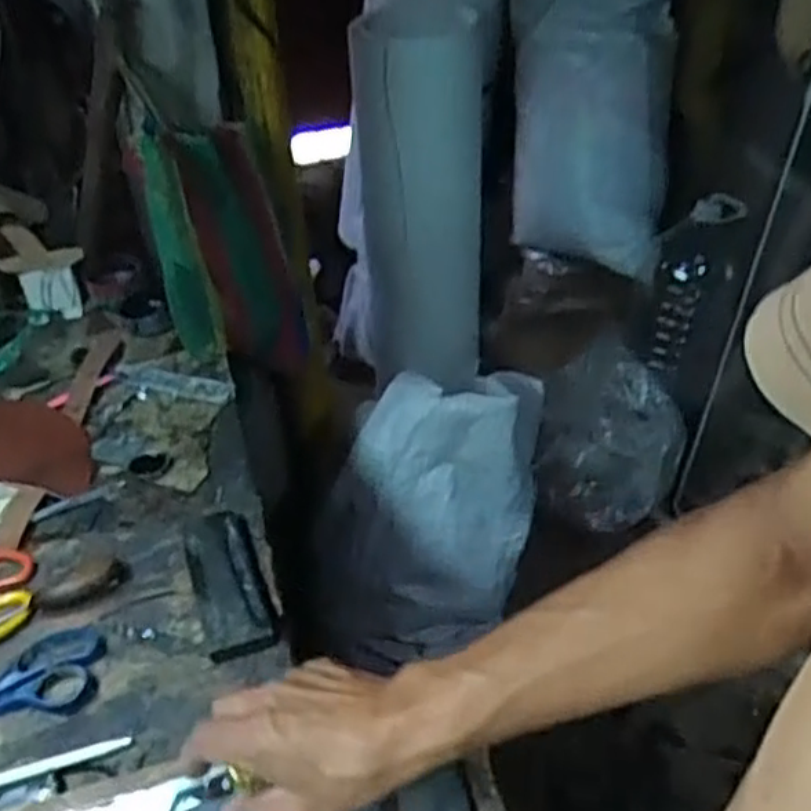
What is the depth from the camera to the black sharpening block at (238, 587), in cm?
73.7
